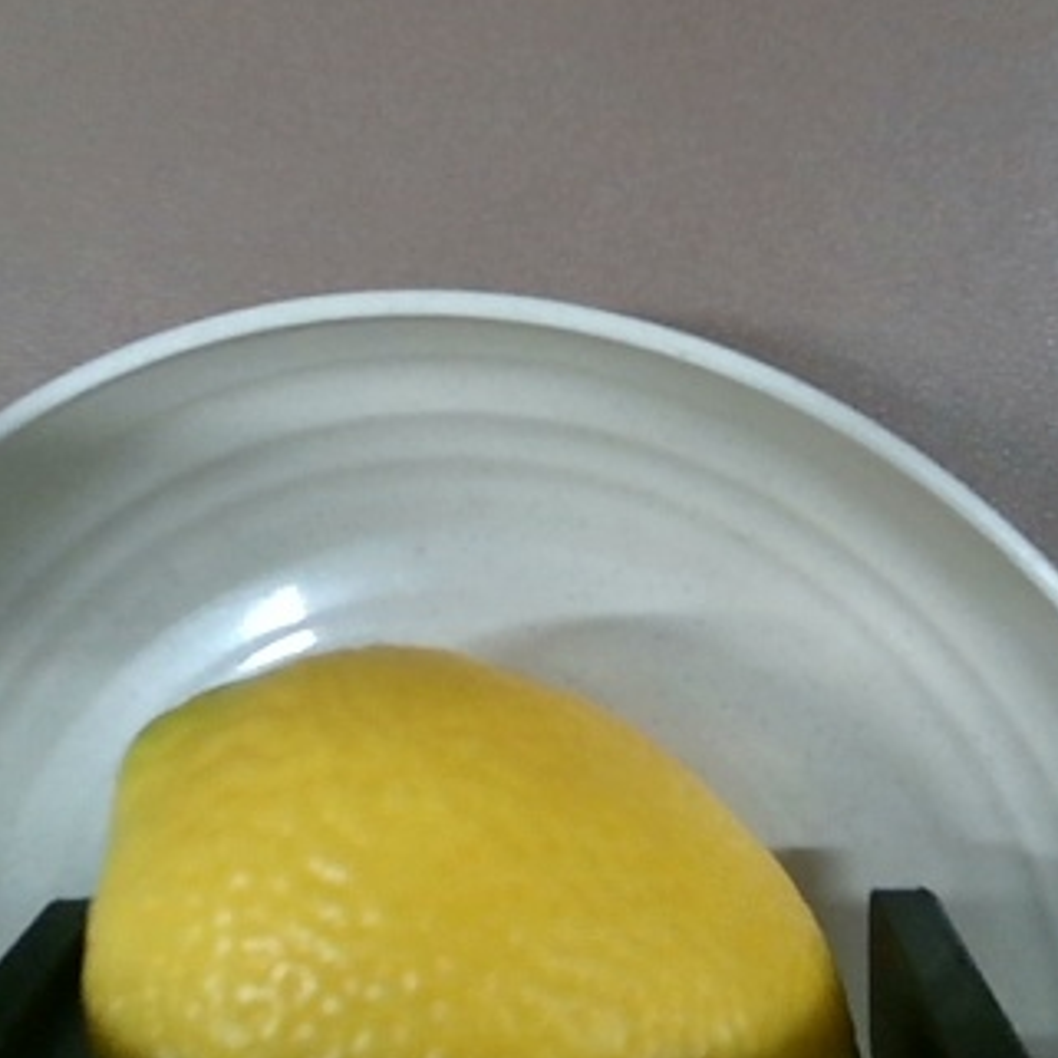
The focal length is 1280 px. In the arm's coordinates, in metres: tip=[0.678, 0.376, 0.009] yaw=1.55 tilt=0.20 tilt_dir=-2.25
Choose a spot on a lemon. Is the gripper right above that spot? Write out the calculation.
Lemon: at (476, 954)
Where the gripper would land: (497, 911)
Gap right in the picture ≈ 0.010 m
Gap up in the picture ≈ 0.014 m (measured parallel to the ground, though from here the point appears below the landing spot)
Picture right, in the arm's axes = (cos(yaw), sin(yaw)) = (cos(1.55), sin(1.55)) = (0.021, 1.000)
Picture up, in the arm's axes = (-sin(yaw), cos(yaw)) = (-1.000, 0.021)
Move = gap right × picture right + gap up × picture up = 0.010 × (0.021, 1.000) + 0.014 × (-1.000, 0.021) = (-0.014, 0.010) m
Target = tip + move = (0.678, 0.376) + (-0.014, 0.010) = (0.664, 0.386) m
Length of the move = √((-0.014)² + 0.010²) = 0.017 m
Lined up (within 0.02 m)? 0.017 < 0.02, so yes
